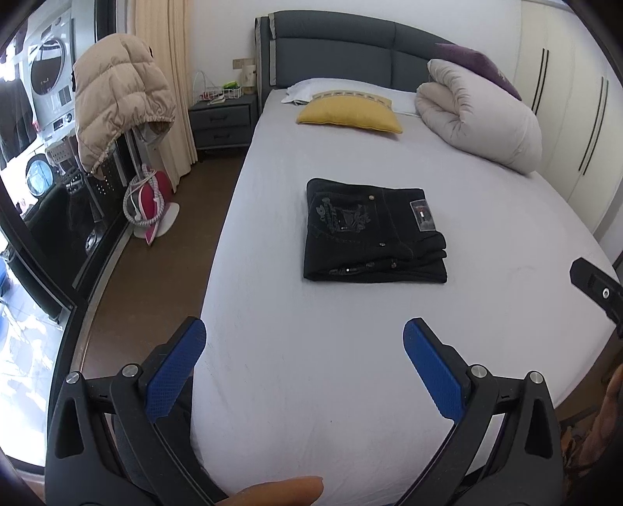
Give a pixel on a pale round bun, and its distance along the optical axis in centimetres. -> I don't see any pale round bun in this image.
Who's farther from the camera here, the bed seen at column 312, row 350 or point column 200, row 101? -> Point column 200, row 101.
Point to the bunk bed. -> No bunk bed in view, so I can't say.
